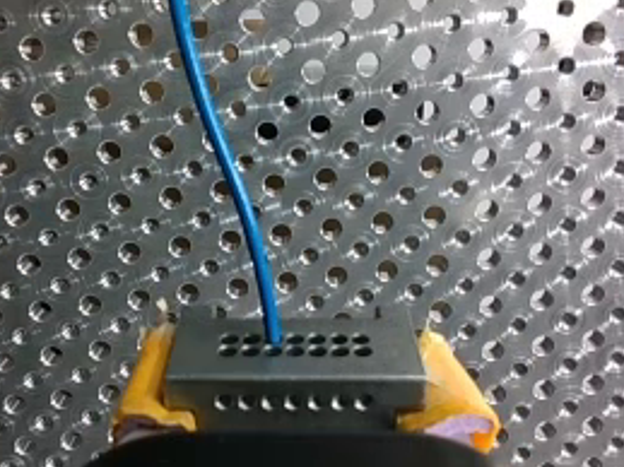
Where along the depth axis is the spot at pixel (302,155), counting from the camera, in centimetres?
27.8 centimetres

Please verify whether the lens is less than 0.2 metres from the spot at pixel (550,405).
no

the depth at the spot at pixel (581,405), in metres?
0.308 metres

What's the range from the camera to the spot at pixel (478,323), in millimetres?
296 millimetres

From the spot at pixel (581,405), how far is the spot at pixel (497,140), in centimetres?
12.0 centimetres

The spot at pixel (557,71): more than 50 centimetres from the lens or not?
no

